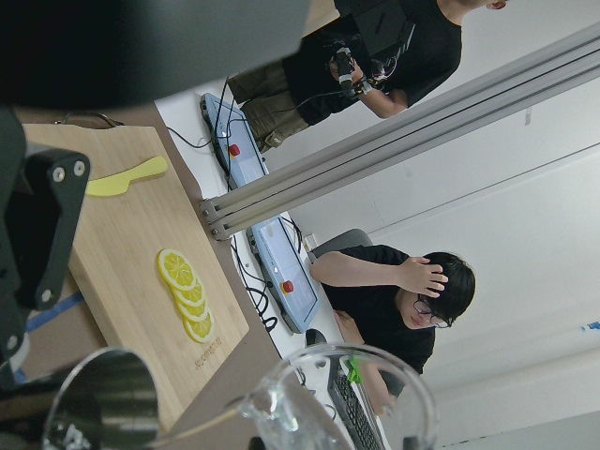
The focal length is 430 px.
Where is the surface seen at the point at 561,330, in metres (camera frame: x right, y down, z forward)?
(1.473, 0.607, 2.452)

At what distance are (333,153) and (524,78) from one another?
0.257 m

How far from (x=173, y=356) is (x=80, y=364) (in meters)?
0.374

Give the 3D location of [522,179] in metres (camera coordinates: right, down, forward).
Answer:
(1.205, -0.240, 2.357)

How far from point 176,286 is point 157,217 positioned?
0.309ft

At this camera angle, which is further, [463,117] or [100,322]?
[463,117]

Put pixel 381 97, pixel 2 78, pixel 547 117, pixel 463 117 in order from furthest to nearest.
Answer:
pixel 547 117 → pixel 381 97 → pixel 463 117 → pixel 2 78

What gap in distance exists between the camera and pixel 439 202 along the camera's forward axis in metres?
2.484

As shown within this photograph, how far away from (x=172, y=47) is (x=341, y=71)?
4.077 feet

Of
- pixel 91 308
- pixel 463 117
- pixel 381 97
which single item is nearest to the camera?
pixel 91 308

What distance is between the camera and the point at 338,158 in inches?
24.06

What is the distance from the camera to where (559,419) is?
77.91 inches

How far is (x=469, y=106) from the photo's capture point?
0.562 m

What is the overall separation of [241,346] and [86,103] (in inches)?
24.08

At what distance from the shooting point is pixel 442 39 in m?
1.501

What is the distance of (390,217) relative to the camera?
2.568 metres

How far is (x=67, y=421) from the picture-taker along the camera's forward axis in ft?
0.473

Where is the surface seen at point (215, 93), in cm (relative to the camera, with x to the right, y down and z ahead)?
(-23.9, -36.3, 120.6)

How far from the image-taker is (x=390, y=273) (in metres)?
1.264

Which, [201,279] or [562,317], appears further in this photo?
[562,317]

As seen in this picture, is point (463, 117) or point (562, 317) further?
point (562, 317)

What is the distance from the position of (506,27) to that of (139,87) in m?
2.542

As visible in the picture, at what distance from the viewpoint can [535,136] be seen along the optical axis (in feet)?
7.520
